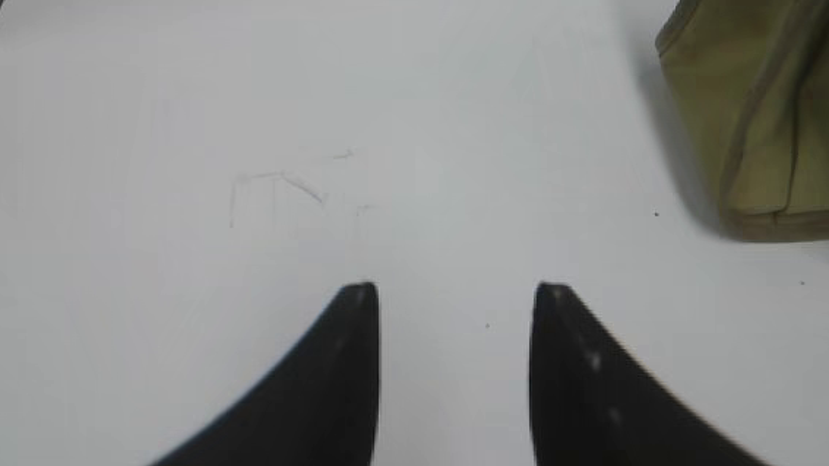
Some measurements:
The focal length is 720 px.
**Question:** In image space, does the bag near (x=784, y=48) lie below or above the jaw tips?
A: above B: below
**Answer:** A

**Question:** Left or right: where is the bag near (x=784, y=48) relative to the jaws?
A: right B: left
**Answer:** A

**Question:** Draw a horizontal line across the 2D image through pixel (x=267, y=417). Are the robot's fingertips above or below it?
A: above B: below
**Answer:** A

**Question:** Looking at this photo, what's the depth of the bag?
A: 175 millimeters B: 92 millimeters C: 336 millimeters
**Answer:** C

